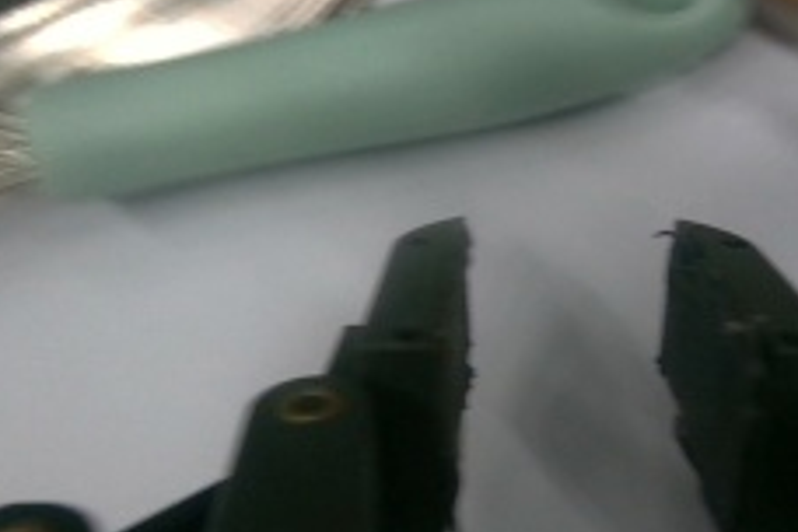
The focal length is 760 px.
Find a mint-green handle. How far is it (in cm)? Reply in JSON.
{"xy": [474, 57], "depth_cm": 13.2}
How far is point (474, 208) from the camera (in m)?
0.14
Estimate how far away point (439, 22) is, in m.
0.13
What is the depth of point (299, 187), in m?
0.15
